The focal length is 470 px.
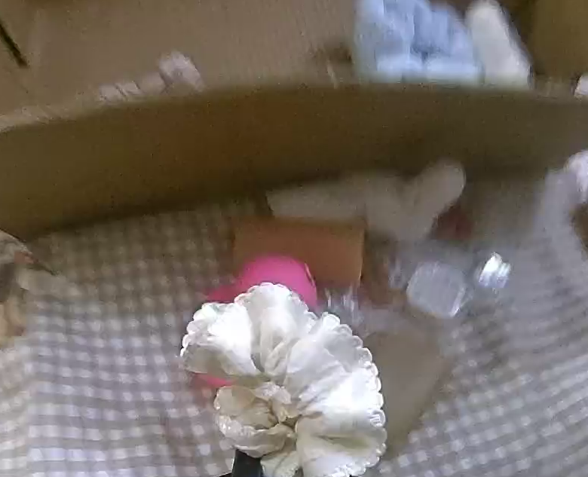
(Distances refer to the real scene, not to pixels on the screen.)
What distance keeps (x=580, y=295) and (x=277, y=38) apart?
19.5 centimetres

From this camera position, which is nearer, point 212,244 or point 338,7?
point 212,244

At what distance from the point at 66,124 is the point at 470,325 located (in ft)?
0.54

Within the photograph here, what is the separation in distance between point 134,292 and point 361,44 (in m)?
0.15

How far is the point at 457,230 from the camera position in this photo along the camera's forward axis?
0.21m

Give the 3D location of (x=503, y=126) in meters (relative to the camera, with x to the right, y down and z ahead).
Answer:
(0.079, -0.045, 0.162)

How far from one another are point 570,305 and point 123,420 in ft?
0.63

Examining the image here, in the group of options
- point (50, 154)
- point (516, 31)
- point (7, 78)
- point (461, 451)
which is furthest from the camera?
point (516, 31)

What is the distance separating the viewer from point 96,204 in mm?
168

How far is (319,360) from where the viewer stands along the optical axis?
84 mm

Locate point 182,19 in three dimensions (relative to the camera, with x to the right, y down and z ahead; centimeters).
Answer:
(-5.7, -11.9, 22.4)

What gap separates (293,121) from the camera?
13.7cm

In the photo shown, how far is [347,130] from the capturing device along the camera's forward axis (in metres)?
0.15

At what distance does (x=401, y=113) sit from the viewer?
5.63 inches

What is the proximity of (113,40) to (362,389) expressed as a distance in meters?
0.21

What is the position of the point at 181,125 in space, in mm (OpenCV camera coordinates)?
(-31, -33, 126)

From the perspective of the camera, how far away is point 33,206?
0.498 feet

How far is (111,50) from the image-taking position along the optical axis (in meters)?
0.21

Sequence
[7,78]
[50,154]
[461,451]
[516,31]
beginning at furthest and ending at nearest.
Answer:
[516,31] > [7,78] > [461,451] > [50,154]

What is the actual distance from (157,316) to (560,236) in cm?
19.3

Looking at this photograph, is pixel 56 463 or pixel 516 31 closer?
pixel 56 463

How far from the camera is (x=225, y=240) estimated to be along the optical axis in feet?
0.61

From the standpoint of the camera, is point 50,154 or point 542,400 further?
point 542,400
